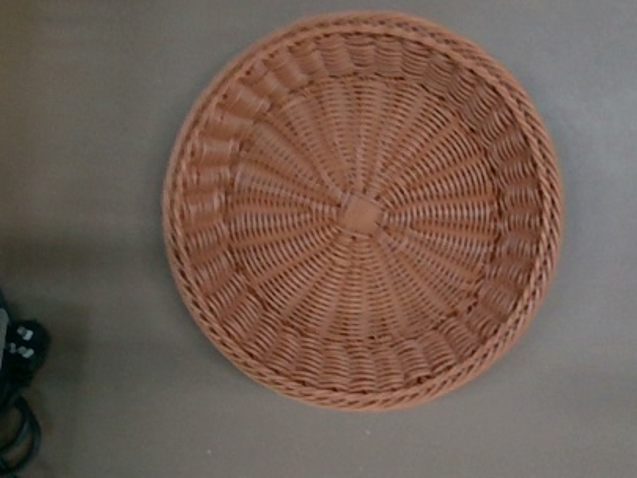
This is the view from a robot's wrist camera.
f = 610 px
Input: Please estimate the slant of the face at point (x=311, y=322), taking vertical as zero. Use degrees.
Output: 75
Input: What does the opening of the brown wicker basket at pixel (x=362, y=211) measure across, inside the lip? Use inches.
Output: 10.8
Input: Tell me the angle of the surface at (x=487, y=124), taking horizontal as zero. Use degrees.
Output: 51
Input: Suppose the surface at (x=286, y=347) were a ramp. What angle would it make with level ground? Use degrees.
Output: 43
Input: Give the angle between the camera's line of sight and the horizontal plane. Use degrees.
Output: 83
